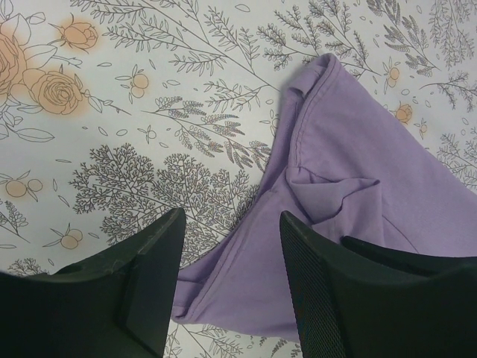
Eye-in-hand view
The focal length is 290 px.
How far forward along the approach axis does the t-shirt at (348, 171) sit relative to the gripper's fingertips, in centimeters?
~9.0 centimeters
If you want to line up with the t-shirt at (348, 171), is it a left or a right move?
Right
